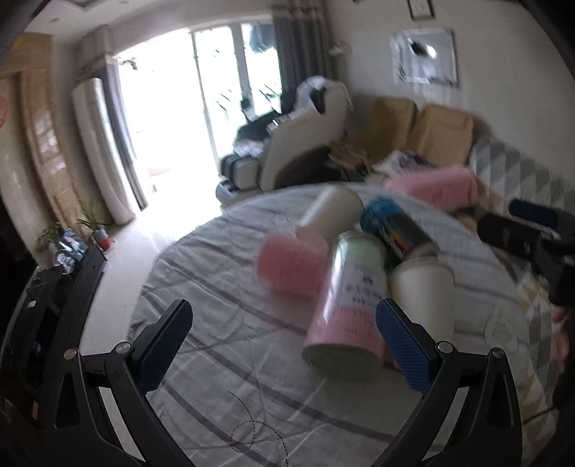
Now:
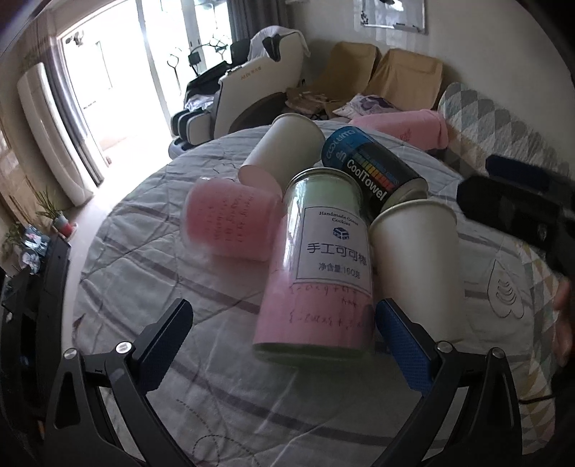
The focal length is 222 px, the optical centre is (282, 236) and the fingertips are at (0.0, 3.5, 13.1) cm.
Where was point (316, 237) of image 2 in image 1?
[351, 282]
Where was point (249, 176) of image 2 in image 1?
[304, 235]
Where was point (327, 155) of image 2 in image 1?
[365, 220]
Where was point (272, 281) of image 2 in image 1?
[318, 310]
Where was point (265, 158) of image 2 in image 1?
[316, 221]
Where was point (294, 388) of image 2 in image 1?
[323, 389]
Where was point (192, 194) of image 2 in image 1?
[264, 246]
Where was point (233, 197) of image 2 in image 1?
[293, 250]
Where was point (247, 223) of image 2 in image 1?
[302, 269]
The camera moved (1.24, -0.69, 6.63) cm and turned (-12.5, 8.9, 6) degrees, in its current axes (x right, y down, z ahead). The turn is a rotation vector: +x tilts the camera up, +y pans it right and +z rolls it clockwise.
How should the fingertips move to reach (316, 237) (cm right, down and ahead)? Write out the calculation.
Match in image 1: (351, 282)
Lens distortion: too large to triangulate
Depth by eye ≈ 11.7 cm
Right of the camera = (x − centre x) × depth / focal length = (316 − 282) × 11.7 / 222 = 1.8 cm
Down from the camera = (y − centre y) × depth / focal length = (237 − 236) × 11.7 / 222 = 0.1 cm
From the fingertips = (right, down, depth) − fingertips = (1.8, 0.1, 11.7) − (0.0, 3.5, 13.1) = (1.8, -3.4, -1.4) cm
Between the fingers? no
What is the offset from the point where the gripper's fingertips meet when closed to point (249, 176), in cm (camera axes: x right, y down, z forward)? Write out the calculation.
Match in image 1: (304, 235)
Lens distortion: small
With the camera's turn undone = (304, 235) rotated by (12.5, -8.9, -6) degrees = (267, 185)
Parallax in x = 267 − 249 = 18 px
Pixels from centre = 267 − 282 = -15 px
Depth = (focal length × move right − pixels from centre × move ahead) / parallax = (222 × 1.24 − (-15) × 6.63) / 18 = (275.28 − (-99.45)) / 18 = 374.73 / 18 = 20.8 cm
Right of the camera ≈ -3.2 cm
Down from the camera ≈ -5.8 cm
From the fingertips = (right, down, depth) − fingertips = (-3.2, -5.8, 20.8) − (0.0, 3.5, 13.1) = (-3.2, -9.3, 7.7) cm
Between the fingers? no
